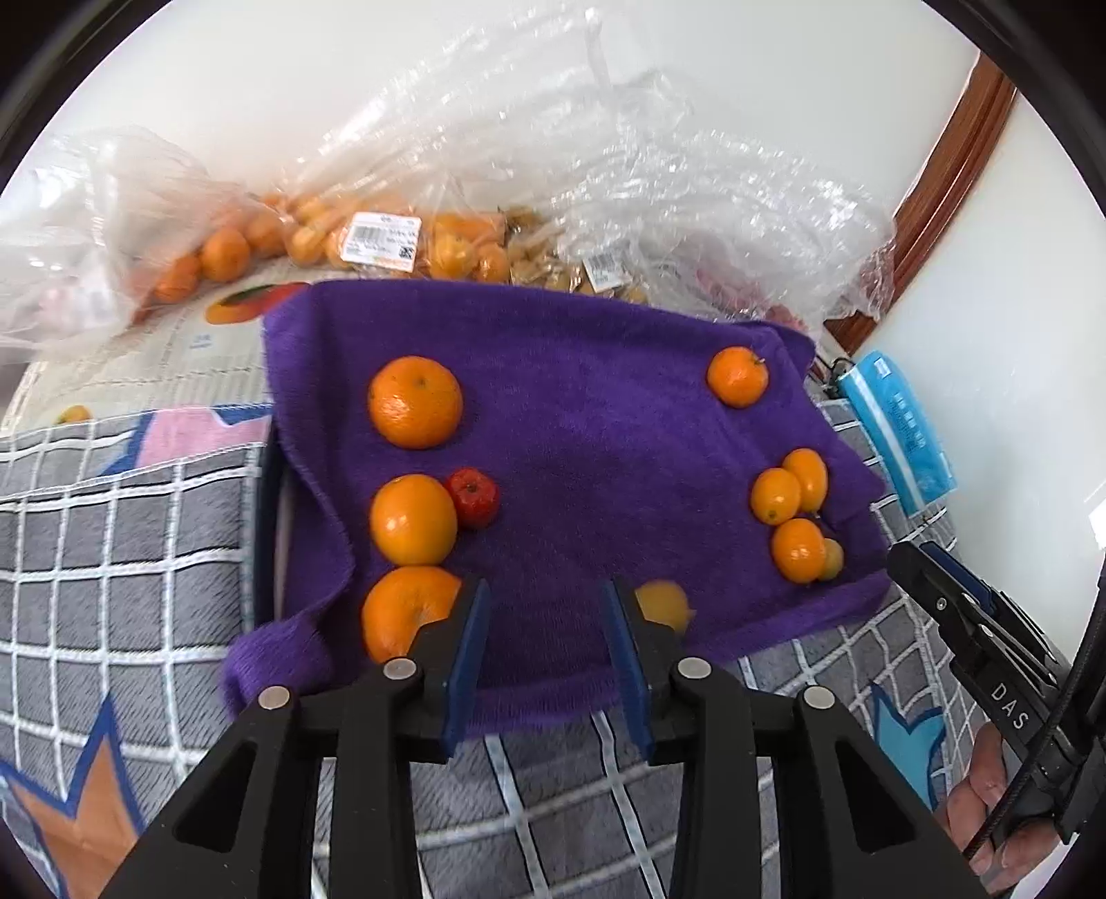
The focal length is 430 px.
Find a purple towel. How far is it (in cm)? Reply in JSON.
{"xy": [588, 428], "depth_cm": 22.4}
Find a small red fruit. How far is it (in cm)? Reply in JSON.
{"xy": [473, 496], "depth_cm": 16.3}
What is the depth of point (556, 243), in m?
0.253
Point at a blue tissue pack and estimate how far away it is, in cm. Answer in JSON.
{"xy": [899, 428], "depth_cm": 28.9}
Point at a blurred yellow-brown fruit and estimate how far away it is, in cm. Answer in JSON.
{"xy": [662, 605], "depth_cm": 14.2}
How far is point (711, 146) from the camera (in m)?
0.204
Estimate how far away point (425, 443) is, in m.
0.176
